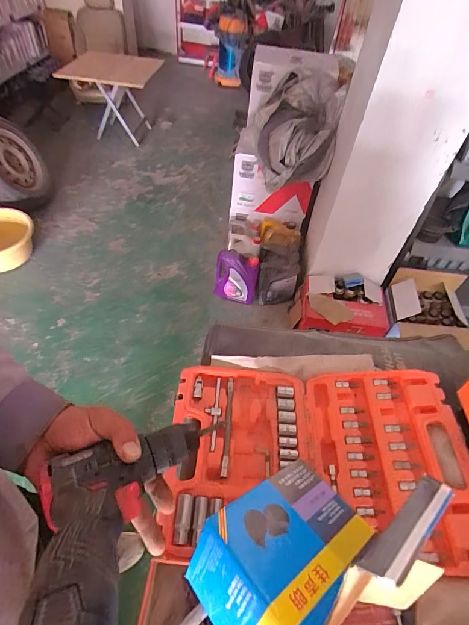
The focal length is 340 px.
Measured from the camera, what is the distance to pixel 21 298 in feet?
6.006

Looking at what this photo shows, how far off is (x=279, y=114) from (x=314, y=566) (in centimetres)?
168.3

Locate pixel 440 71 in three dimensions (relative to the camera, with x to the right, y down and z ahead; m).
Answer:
(0.635, -0.741, 1.034)

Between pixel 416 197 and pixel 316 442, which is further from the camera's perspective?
pixel 416 197

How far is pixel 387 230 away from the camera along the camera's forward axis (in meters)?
1.599

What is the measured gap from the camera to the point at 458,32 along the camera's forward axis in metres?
0.924

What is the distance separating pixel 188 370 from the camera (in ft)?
1.726

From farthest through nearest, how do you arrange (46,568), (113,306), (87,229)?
1. (87,229)
2. (113,306)
3. (46,568)

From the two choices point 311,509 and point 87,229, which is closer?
point 311,509

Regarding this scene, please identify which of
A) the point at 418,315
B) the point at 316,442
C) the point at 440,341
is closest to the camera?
the point at 316,442

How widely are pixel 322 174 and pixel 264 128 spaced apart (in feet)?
1.185

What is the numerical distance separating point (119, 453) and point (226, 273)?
1532 millimetres

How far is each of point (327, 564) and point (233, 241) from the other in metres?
1.777

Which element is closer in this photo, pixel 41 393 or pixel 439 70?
pixel 41 393

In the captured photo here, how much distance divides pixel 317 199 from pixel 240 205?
469mm

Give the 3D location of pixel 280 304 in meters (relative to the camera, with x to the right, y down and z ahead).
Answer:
(0.263, -0.043, 1.913)

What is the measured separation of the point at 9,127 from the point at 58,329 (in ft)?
4.902

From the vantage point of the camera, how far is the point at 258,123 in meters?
1.500

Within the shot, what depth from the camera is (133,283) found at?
1.945 meters

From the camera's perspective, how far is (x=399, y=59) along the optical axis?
98.7 cm

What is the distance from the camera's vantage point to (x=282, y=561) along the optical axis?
0.276m

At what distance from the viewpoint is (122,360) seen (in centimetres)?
164.8

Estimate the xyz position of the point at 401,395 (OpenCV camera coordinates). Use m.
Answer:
(0.251, 0.124, 0.503)
